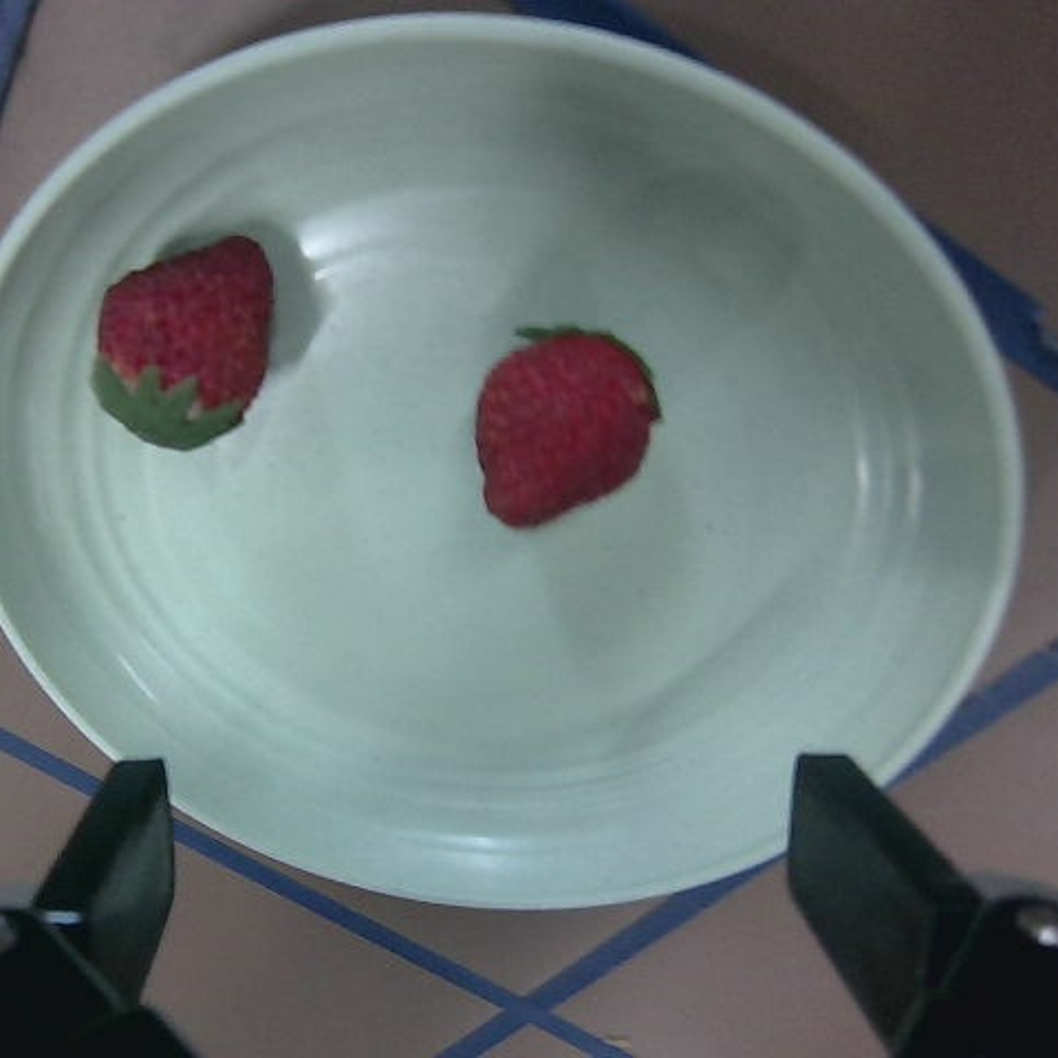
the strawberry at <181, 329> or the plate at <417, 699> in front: strawberry
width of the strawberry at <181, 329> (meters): 0.029
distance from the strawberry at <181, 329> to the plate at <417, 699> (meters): 0.110
